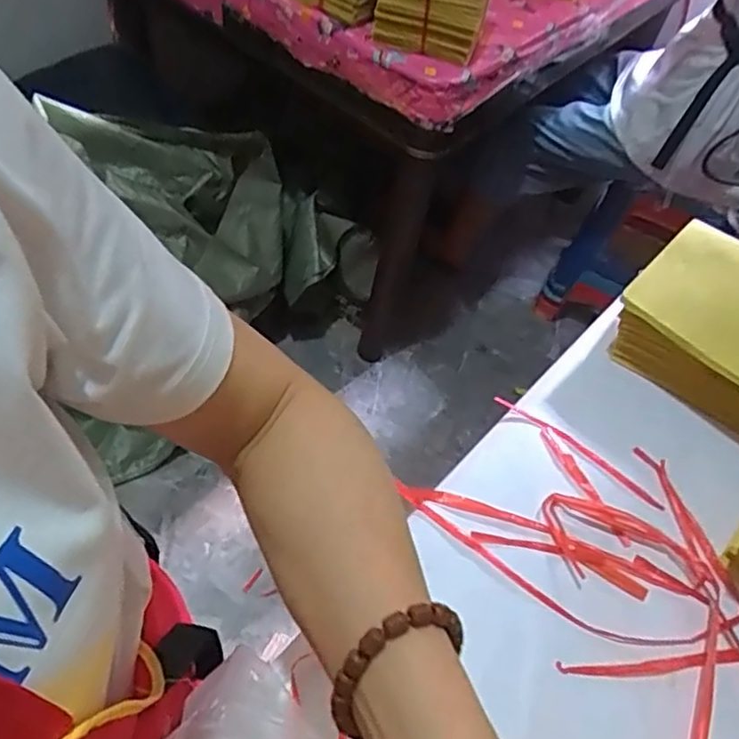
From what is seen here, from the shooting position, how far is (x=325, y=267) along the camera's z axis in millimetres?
1528

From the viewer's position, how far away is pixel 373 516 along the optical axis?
28.4cm

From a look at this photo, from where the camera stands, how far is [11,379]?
0.579ft

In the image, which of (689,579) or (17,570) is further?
(689,579)

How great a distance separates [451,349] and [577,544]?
4.431 ft

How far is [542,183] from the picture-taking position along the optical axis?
152.8 cm

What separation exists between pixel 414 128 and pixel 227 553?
0.916 metres

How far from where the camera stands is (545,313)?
1.862 metres

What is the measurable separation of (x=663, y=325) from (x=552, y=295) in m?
1.292

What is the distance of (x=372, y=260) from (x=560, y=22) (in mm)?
610

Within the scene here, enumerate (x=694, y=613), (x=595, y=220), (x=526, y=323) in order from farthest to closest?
(x=526, y=323) → (x=595, y=220) → (x=694, y=613)

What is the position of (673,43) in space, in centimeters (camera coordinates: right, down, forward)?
(62.1, -66.8, 133.5)

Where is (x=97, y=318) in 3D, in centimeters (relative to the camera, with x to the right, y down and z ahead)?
(-9.5, -1.8, 22.3)

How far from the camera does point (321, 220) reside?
149.5 cm

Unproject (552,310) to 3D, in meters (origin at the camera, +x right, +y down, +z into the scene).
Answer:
(0.509, -0.164, 1.836)

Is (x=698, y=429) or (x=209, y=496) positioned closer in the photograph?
(x=698, y=429)

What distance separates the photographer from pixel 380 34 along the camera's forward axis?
40.65 inches

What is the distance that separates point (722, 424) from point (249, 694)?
18.32 inches

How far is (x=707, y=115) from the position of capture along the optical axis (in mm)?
1256

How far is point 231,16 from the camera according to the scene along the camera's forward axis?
125.0 cm

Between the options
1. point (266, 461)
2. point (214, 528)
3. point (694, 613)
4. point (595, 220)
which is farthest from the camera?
point (595, 220)

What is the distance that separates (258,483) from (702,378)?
45.2 centimetres

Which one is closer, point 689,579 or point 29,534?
point 29,534
